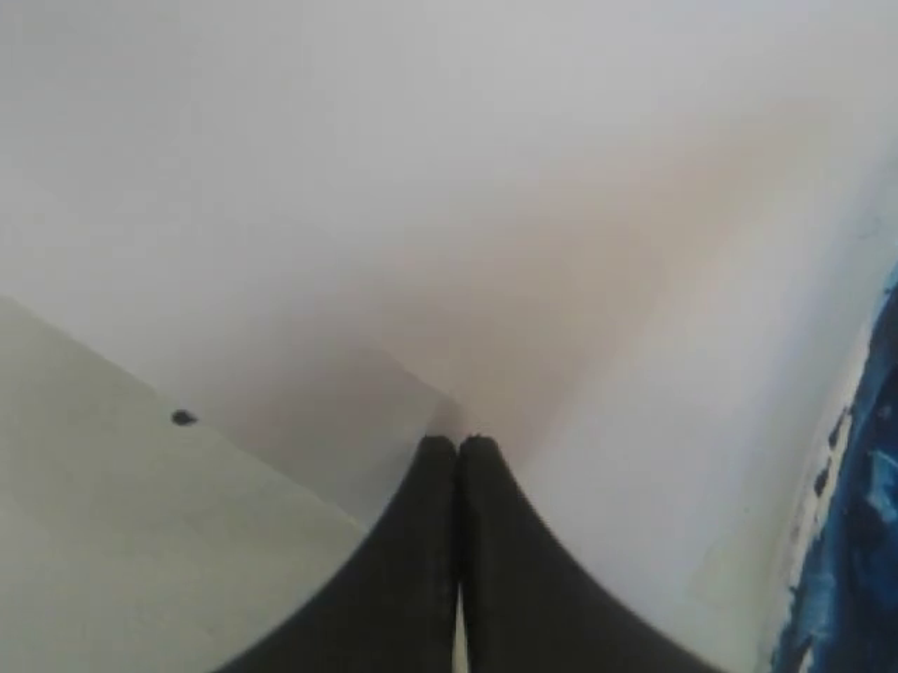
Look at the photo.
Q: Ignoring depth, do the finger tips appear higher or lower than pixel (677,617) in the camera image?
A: Higher.
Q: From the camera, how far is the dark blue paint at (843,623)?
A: About 15.3 centimetres.
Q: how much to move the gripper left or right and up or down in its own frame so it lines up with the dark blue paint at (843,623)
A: Right by 8.6 centimetres; down by 4.7 centimetres.
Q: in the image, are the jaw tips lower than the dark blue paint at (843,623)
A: No.
